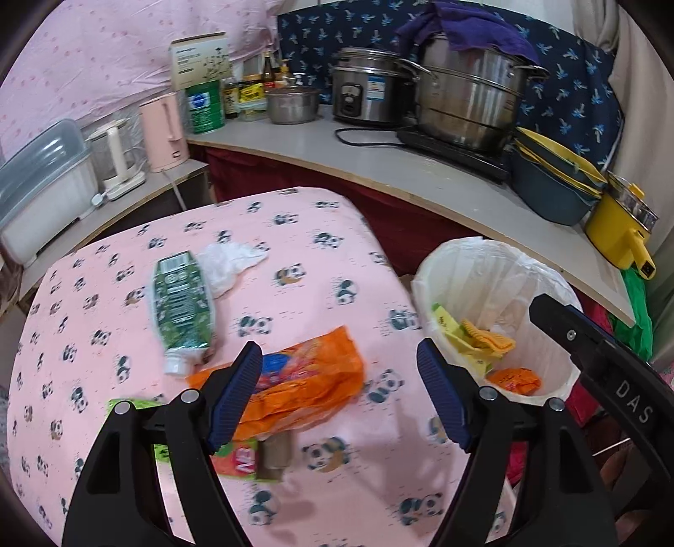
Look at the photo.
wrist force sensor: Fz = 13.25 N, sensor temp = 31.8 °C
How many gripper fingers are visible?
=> Two
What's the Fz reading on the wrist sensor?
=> 13.25 N
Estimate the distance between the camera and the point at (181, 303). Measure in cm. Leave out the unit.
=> 21.9
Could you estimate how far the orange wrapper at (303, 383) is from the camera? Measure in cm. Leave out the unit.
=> 18.5
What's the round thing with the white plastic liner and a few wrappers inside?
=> A trash bin
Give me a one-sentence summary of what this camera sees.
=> A black two-fingered gripper is over a pink panda-print table with a bottle and some packaging on it, next to a lined trash bin and a counter of cookware.
